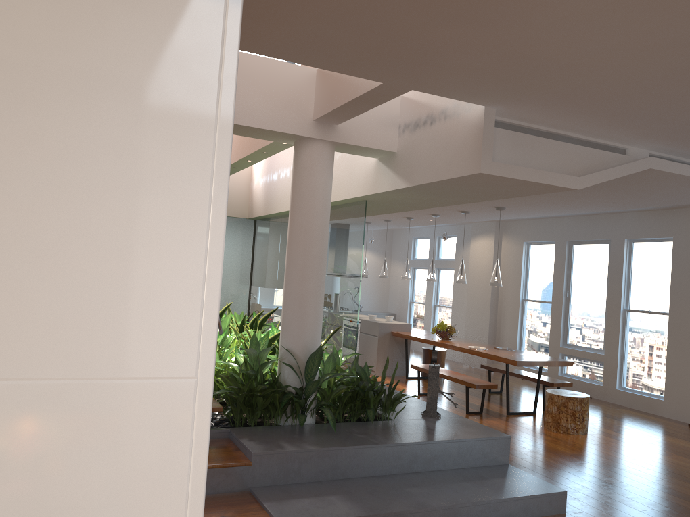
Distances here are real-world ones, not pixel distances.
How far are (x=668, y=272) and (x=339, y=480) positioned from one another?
601 cm

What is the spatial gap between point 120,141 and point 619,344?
867 centimetres

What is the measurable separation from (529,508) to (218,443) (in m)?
2.14

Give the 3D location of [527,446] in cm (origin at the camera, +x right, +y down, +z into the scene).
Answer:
(178, 183, 583)

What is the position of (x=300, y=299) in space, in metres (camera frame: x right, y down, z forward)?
(-0.34, 0.32, 4.63)

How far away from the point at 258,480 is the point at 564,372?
22.6ft

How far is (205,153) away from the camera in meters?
1.09

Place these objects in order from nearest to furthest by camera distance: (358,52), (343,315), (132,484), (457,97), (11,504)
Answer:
(11,504), (132,484), (358,52), (457,97), (343,315)

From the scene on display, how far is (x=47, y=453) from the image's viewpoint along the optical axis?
98 centimetres

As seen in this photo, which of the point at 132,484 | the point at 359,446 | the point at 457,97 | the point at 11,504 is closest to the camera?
the point at 11,504

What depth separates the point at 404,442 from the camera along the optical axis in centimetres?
428

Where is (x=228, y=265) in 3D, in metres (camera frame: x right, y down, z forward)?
(-1.70, 0.11, 8.79)

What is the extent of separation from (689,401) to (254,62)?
664 cm

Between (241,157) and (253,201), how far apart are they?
7.21 ft

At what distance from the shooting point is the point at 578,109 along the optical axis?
152 inches

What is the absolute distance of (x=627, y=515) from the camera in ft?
13.7

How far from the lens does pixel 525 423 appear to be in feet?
22.4

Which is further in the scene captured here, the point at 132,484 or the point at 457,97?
the point at 457,97

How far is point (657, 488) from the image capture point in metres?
4.83

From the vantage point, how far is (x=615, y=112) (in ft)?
12.7

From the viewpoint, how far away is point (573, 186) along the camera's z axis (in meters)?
4.28

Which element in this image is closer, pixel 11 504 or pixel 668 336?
pixel 11 504

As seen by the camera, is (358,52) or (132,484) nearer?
(132,484)
